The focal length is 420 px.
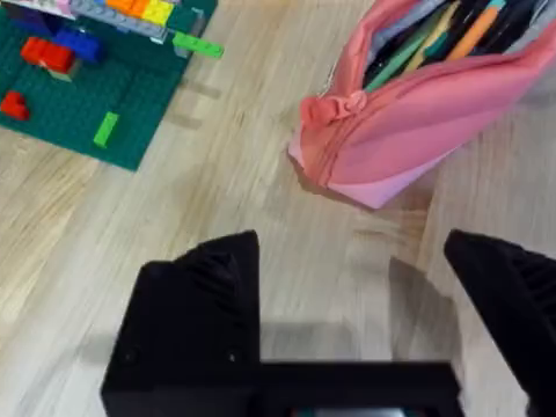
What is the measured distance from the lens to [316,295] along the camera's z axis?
0.271 meters

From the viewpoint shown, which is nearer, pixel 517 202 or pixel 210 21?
pixel 517 202

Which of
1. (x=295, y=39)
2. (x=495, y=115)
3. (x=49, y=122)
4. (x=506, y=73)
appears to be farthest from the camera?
(x=295, y=39)

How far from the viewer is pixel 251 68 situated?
32.4cm

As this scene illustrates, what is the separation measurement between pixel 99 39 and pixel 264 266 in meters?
0.198

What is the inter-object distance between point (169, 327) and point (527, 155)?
0.296m

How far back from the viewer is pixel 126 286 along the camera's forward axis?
0.265m

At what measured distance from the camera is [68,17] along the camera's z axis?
0.272m

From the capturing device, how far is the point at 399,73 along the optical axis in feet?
0.952

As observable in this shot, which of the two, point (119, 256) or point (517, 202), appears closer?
point (119, 256)

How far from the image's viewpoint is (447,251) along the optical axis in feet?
0.639

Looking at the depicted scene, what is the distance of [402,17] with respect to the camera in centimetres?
25.5

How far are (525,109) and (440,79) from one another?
5.67 inches

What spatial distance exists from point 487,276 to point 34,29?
337 millimetres

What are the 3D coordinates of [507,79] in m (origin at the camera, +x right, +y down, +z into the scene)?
(0.125, -0.070, 0.237)

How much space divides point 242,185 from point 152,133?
0.247ft

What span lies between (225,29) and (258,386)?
304mm

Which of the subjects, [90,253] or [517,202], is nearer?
[90,253]

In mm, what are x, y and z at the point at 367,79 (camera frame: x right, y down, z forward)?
(59, -86, 285)

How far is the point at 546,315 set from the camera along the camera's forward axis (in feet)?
0.490

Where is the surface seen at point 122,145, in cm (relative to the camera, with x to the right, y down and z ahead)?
(-11.0, -4.4, 29.2)

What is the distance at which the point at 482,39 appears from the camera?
30.0cm

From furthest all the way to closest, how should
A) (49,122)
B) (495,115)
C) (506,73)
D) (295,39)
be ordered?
1. (295,39)
2. (49,122)
3. (495,115)
4. (506,73)
